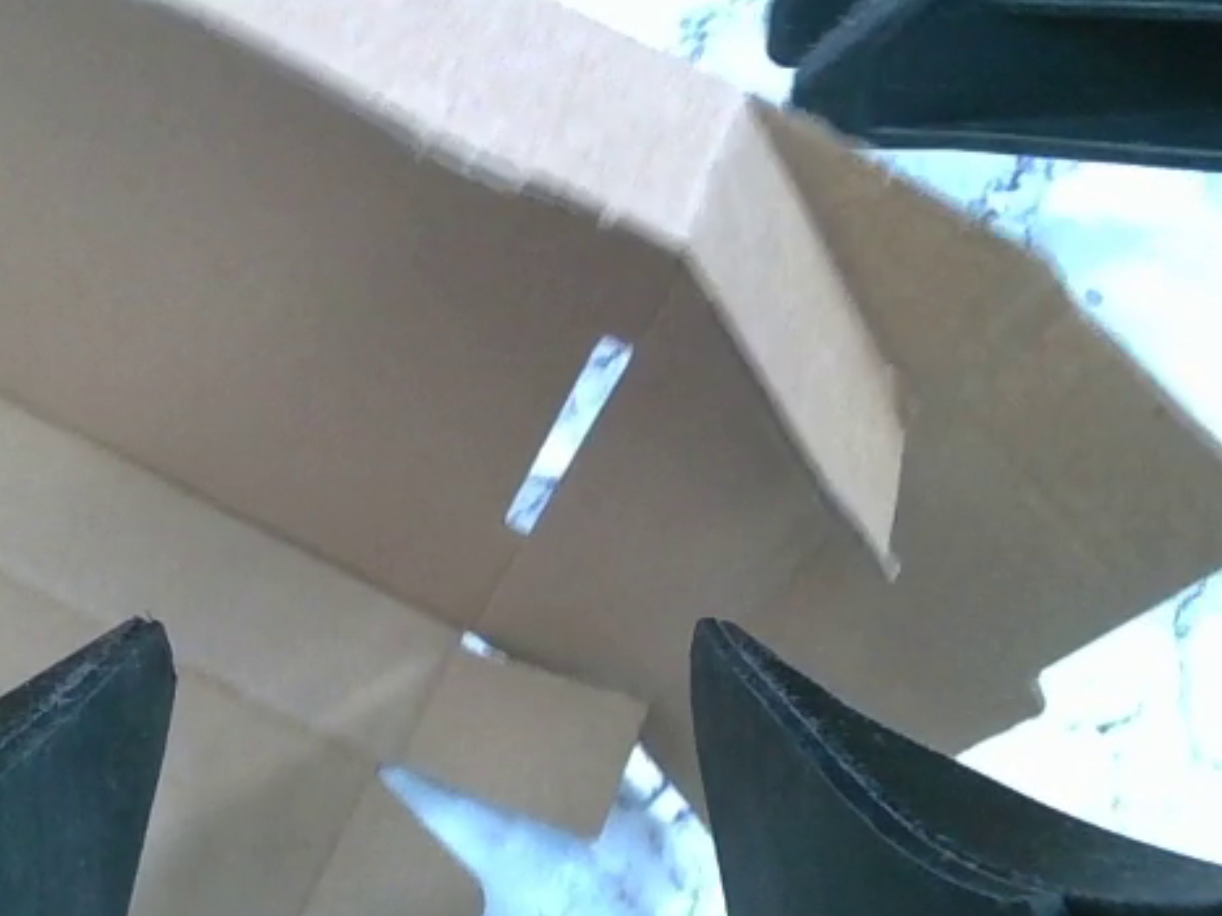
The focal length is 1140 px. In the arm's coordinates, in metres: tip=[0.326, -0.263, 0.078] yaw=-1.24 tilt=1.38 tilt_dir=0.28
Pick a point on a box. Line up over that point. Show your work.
Box: pixel (43, 226)
Spot straight below the gripper: (355, 776)
Error right in the picture ≈ -0.057 m
Error up in the picture ≈ 0.061 m
Picture right, in the arm's axes = (cos(yaw), sin(yaw)) = (cos(-1.24), sin(-1.24)) = (0.325, -0.946)
Picture up, in the arm's axes = (-sin(yaw), cos(yaw)) = (0.946, 0.325)
Move = error right × picture right + error up × picture up = -0.057 × (0.325, -0.946) + 0.061 × (0.946, 0.325) = (0.039, 0.074) m
New position = tip + move = (0.326, -0.263) + (0.039, 0.074) = (0.365, -0.189) m
Length of the move = √(0.039² + 0.074²) = 0.084 m
Lined up before the move (within 0.02 m)? 0.084 ≥ 0.02, so no
